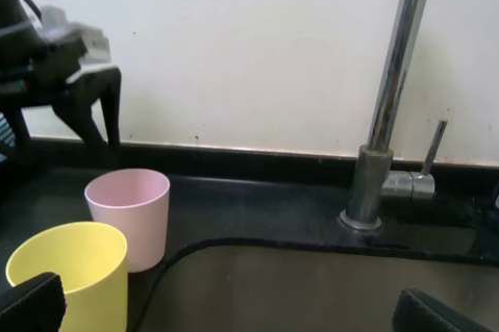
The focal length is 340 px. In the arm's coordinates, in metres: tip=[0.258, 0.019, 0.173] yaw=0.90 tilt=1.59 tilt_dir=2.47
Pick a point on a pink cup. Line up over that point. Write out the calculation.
Pink cup: pixel (131, 226)
Spot straight below the gripper: below the image
Gap right in the image ≈ -0.088 m
Gap up in the image ≈ 0.170 m
Image right, in the arm's axes = (cos(yaw), sin(yaw)) = (cos(0.90), sin(0.90)) = (0.622, 0.783)
Image up, in the arm's axes = (-sin(yaw), cos(yaw)) = (-0.783, 0.622)
Move = gap right × image right + gap up × image up = -0.088 × (0.622, 0.783) + 0.170 × (-0.783, 0.622) = (-0.188, 0.037) m
New position = tip + move = (0.258, 0.019) + (-0.188, 0.037) = (0.070, 0.056) m
Length of the move = √((-0.188)² + 0.037²) = 0.192 m
Lined up before moving (within 0.02 m)? 0.192 ≥ 0.02, so no
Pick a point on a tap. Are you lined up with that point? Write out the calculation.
Tap: pixel (387, 115)
Spot straight below the gripper: below the image
Gap right in the image ≈ 0.158 m
Gap up in the image ≈ 0.276 m
Image right, in the arm's axes = (cos(yaw), sin(yaw)) = (cos(0.90), sin(0.90)) = (0.622, 0.783)
Image up, in the arm's axes = (-sin(yaw), cos(yaw)) = (-0.783, 0.622)
Move = gap right × image right + gap up × image up = 0.158 × (0.622, 0.783) + 0.276 × (-0.783, 0.622) = (-0.118, 0.295) m
New position = tip + move = (0.258, 0.019) + (-0.118, 0.295) = (0.140, 0.314) m
Length of the move = √((-0.118)² + 0.295²) = 0.318 m
Lined up (within 0.02 m)? 0.318 ≥ 0.02, so no
